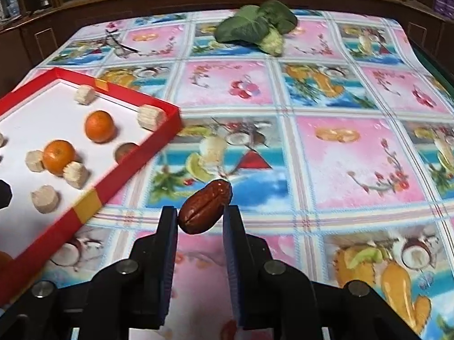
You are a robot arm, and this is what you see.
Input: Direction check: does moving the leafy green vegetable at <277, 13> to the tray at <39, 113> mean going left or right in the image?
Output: Left
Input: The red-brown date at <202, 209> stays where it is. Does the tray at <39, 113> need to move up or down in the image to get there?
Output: Down
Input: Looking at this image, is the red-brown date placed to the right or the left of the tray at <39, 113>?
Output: Right
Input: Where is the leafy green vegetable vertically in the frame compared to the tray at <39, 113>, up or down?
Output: Up
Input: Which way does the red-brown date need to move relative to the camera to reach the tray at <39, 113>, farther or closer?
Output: Farther
